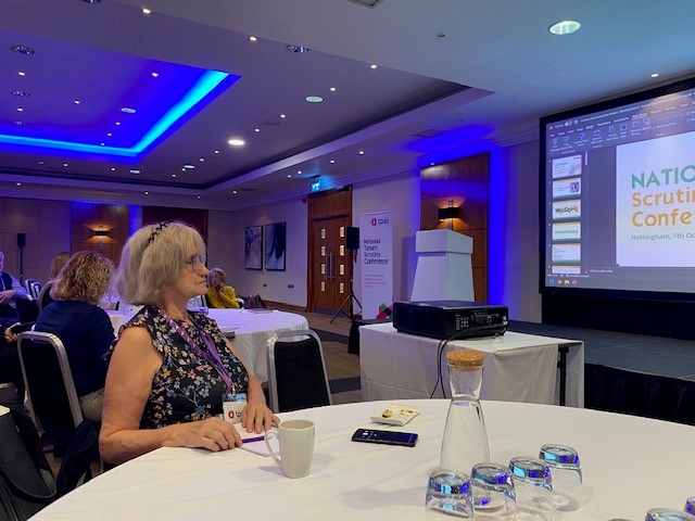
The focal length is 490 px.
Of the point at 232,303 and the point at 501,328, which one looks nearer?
the point at 501,328

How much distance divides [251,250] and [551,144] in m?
10.3

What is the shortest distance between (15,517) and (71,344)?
62.6 inches

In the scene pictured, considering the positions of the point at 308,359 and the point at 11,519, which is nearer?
the point at 11,519

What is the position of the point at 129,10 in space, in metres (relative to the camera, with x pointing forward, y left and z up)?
(3.90, 1.74, 2.00)

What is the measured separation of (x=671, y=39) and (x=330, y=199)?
25.1 ft

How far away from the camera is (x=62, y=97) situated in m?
6.93

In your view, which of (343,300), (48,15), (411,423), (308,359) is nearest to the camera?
(411,423)

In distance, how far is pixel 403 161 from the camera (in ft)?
28.8

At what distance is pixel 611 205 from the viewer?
16.7ft

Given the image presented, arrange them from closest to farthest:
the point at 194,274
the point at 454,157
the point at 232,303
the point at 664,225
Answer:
the point at 194,274 → the point at 664,225 → the point at 232,303 → the point at 454,157

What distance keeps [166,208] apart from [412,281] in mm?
8877

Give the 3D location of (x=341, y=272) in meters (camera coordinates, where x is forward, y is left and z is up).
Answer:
(10.37, 0.13, -0.27)

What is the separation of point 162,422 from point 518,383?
185 cm

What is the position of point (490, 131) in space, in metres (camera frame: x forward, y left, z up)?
(6.75, -1.97, 1.78)

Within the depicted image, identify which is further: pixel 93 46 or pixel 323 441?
pixel 93 46

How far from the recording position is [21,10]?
12.4 ft

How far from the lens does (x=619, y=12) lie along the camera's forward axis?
3504 mm

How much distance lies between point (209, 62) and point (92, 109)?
3702 mm

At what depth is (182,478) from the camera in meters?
1.02

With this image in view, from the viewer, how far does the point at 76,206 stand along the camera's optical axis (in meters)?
13.4

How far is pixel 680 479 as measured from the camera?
3.38 ft

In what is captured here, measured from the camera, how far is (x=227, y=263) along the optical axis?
1562 cm
